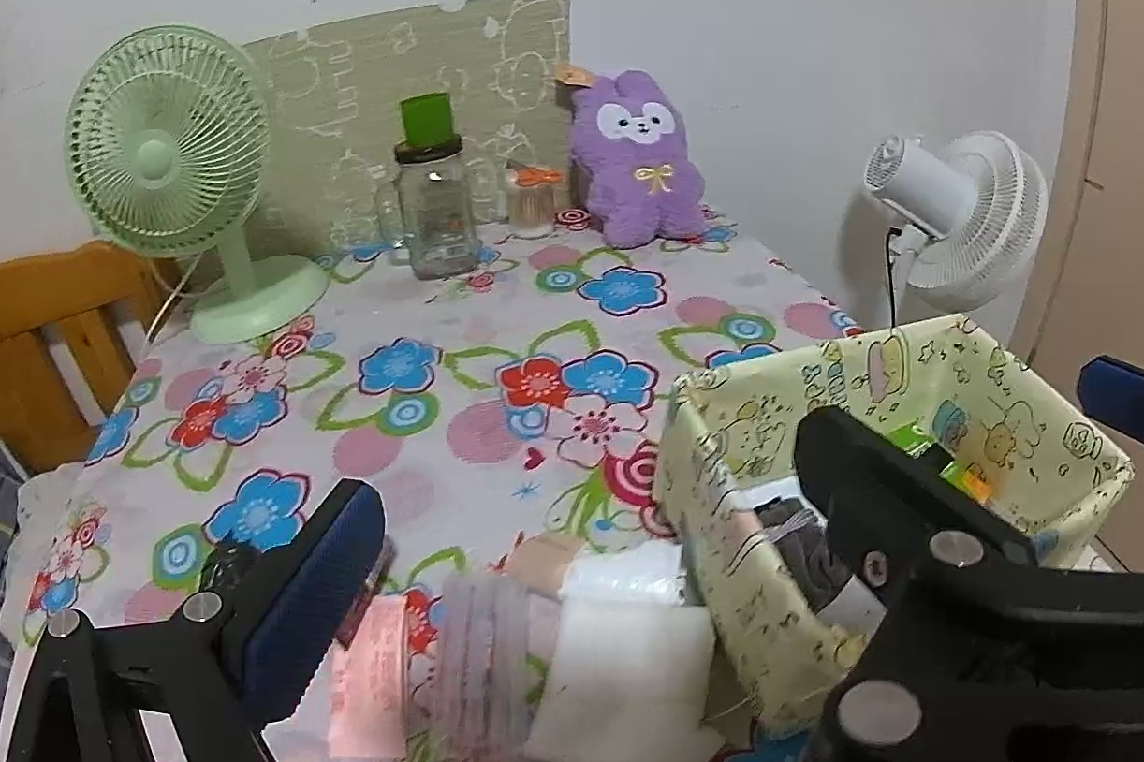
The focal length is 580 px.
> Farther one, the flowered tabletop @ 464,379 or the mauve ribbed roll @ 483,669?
flowered tabletop
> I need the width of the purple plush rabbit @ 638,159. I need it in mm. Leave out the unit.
138
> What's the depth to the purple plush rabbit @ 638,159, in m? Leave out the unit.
0.616
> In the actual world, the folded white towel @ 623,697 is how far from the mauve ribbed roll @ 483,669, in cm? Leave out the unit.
6.3
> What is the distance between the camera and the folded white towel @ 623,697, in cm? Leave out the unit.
20.5
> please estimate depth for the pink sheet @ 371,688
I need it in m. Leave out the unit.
0.215
